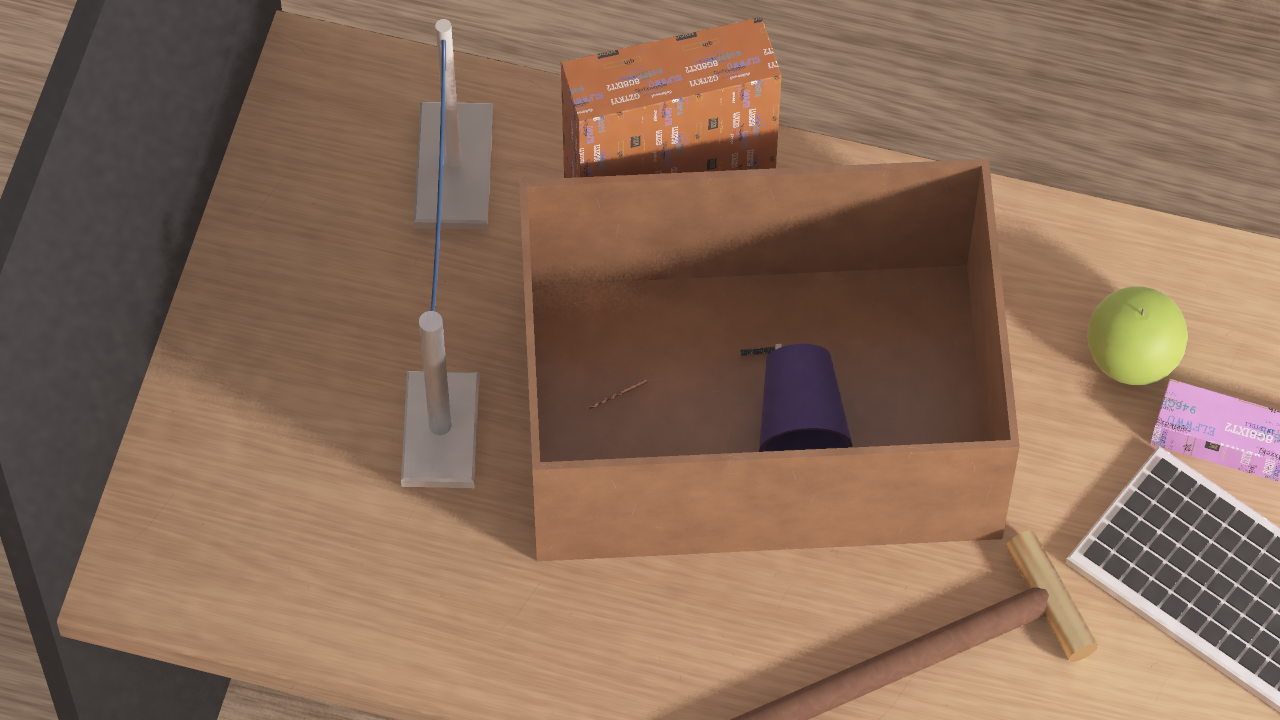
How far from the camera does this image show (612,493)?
10.760 feet

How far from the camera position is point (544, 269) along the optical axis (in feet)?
11.404

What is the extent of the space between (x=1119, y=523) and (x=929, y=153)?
1072 millimetres

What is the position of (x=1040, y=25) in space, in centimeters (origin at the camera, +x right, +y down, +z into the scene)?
(43.0, -35.9, 446.6)

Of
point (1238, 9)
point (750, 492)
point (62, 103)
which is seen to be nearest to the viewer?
point (62, 103)

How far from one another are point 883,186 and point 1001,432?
230mm

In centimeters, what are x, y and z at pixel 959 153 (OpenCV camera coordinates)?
(33.7, -21.8, 439.3)

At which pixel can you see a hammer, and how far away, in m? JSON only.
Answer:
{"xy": [951, 639], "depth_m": 3.327}

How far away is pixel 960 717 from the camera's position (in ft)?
10.902

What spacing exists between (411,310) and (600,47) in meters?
1.015

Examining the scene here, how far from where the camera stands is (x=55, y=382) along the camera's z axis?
3181 mm

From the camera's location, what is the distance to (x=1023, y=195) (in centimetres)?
354.4

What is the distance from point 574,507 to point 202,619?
32.1 cm

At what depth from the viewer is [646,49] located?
3345mm

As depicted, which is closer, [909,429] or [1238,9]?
[909,429]

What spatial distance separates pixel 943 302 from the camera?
3.493 metres

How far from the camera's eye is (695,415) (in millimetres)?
3443

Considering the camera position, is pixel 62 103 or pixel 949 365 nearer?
pixel 62 103

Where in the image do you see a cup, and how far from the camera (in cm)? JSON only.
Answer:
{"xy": [802, 401], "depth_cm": 336.8}
